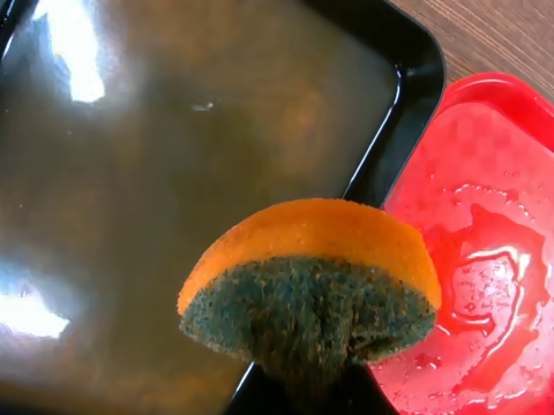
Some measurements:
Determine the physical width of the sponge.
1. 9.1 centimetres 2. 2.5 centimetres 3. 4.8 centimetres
3.
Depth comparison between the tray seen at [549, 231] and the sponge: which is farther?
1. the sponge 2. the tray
2.
